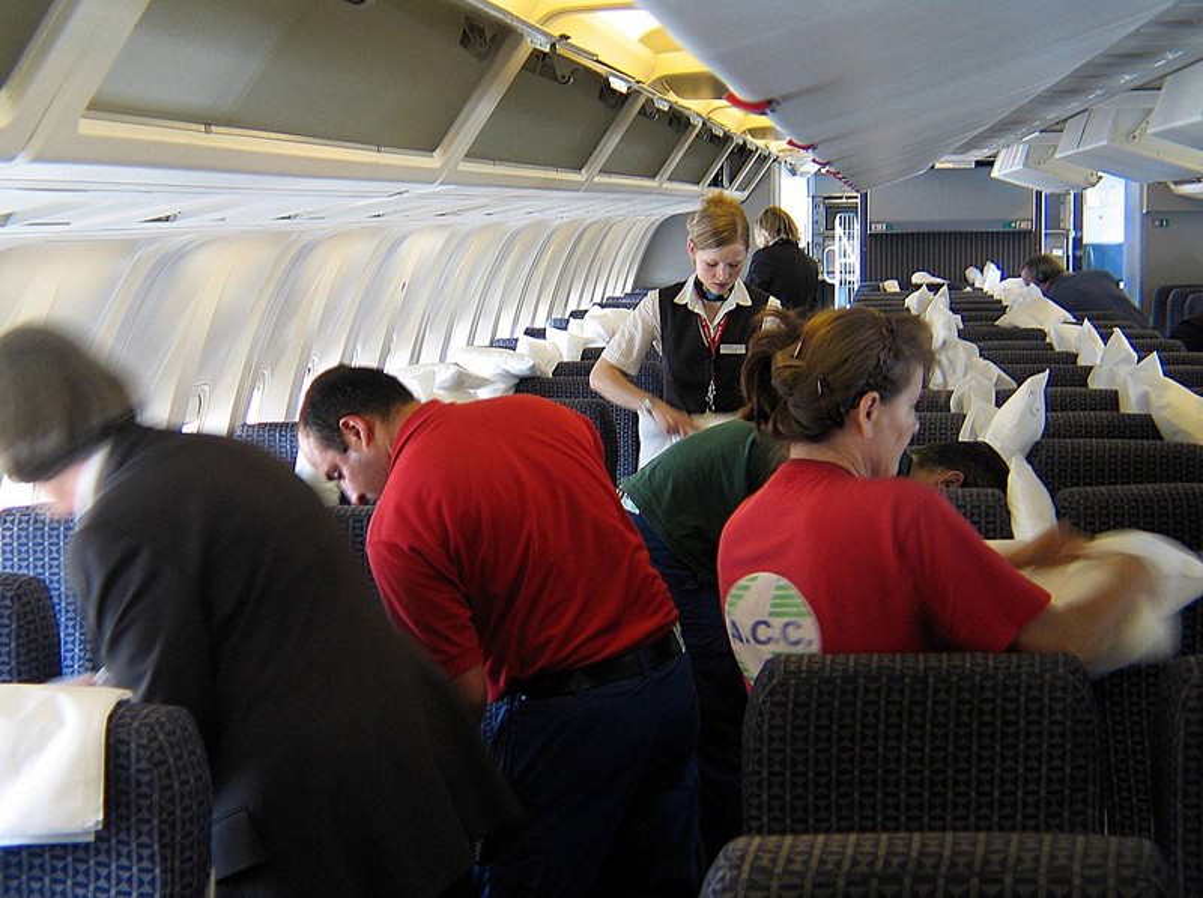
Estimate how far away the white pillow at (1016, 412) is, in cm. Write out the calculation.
Endpoints: (1048, 372), (989, 444)
Physical span ≈ 28.3 cm
Span in pixels = sqrt((1048 - 989)^2 + (444 - 372)^2) = 93 px
Focal length ≈ 1460 px
Distance = focal length * physical span / span in pixels = 1460 * 28.3 / 93 = 444.3 cm
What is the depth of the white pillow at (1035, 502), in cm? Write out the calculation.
Endpoints: (1018, 454), (1032, 538)
Physical span ≈ 20.6 cm
Span in pixels = sqrt((1032 - 1018)^2 + (538 - 454)^2) = 85 px
Distance = focal length * physical span / span in pixels = 1460 * 20.6 / 85 = 353.8 cm
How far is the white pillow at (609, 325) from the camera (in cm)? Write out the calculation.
Endpoints: (584, 316), (629, 316)
Physical span ≈ 30.1 cm
Span in pixels = 629 - 584 = 45 px
Distance = focal length * physical span / span in pixels = 1460 * 30.1 / 45 = 976.6 cm
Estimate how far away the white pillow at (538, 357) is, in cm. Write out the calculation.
Endpoints: (515, 349), (562, 359)
Physical span ≈ 23.8 cm
Span in pixels = sqrt((562 - 515)^2 + (359 - 349)^2) = 48 px
Distance = focal length * physical span / span in pixels = 1460 * 23.8 / 48 = 723.9 cm
